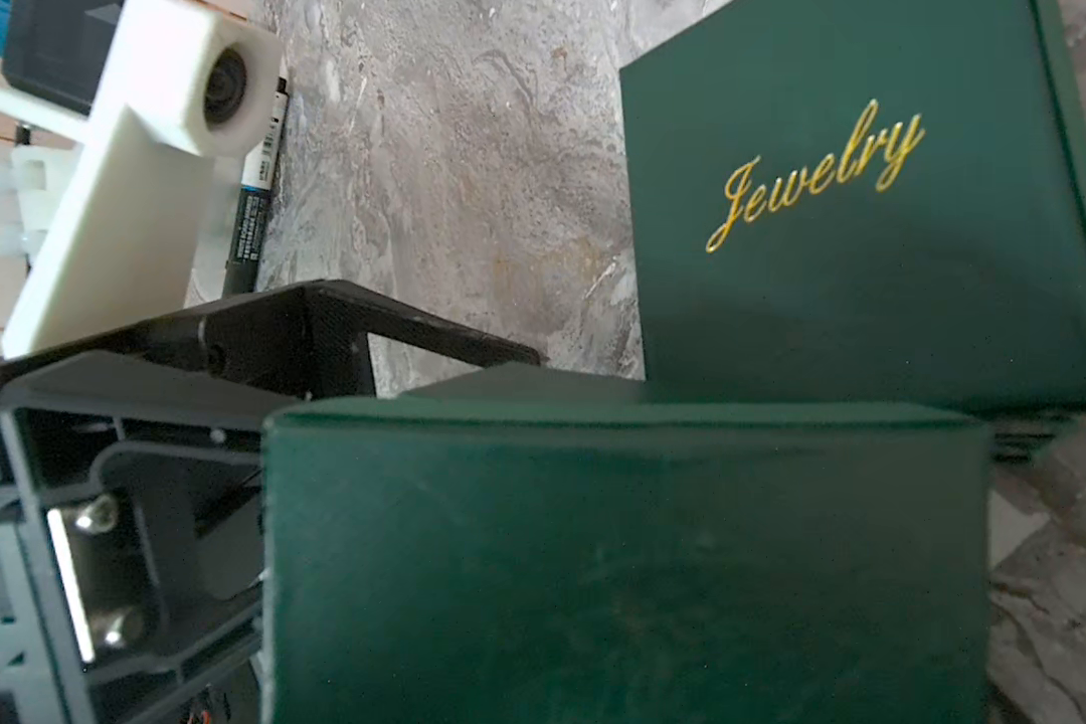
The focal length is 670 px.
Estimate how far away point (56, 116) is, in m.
0.162
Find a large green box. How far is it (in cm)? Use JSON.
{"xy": [871, 92], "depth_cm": 11.8}
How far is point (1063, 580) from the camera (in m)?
0.120
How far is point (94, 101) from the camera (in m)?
0.157
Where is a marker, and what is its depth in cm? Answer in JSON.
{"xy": [254, 188], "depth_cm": 40.6}
